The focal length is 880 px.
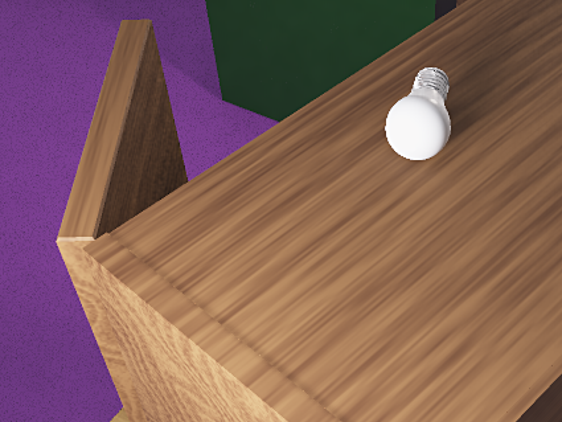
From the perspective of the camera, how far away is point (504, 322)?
27.7 cm

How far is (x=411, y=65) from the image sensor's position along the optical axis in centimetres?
38.0

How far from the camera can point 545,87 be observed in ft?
1.187

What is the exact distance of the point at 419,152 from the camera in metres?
0.324

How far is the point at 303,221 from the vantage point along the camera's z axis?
0.318 m

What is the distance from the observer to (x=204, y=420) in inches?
12.75

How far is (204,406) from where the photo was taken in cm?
31.4

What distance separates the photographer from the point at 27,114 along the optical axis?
2.403 meters

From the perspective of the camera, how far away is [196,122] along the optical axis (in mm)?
2323
